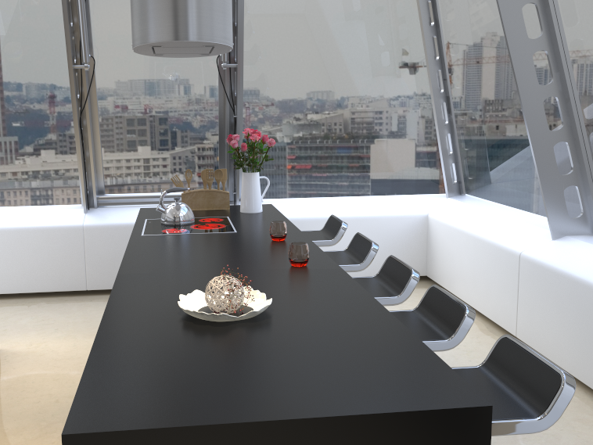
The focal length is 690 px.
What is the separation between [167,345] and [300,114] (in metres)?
4.44

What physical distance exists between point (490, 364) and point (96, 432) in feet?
4.15

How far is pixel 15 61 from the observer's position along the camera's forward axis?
5.69m

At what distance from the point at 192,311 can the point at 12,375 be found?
7.71 ft

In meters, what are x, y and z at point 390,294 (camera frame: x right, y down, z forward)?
(0.42, 0.32, 3.14)

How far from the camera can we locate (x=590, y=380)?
12.7 feet

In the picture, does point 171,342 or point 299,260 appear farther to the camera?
point 299,260

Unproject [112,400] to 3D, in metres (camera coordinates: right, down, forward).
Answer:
(-0.46, 0.44, 1.70)

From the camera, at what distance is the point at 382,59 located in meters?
6.23

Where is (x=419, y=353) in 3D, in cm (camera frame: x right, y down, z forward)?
(36, 38, 205)

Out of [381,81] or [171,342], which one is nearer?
[171,342]

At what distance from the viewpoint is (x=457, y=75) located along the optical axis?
6.10 metres

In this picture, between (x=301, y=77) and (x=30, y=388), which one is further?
(x=301, y=77)

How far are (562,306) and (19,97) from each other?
4542 millimetres

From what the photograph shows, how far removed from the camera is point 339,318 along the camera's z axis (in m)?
2.39

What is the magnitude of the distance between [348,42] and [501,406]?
4641 mm

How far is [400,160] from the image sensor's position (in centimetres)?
668

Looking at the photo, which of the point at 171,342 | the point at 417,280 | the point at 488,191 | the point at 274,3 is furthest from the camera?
the point at 488,191

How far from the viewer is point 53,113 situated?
5.93 meters

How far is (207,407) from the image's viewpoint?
5.46 ft

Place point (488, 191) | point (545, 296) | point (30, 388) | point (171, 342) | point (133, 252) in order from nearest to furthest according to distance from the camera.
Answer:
point (171, 342)
point (133, 252)
point (30, 388)
point (545, 296)
point (488, 191)

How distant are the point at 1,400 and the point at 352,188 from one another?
389 cm

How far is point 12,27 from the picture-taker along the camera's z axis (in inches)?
219
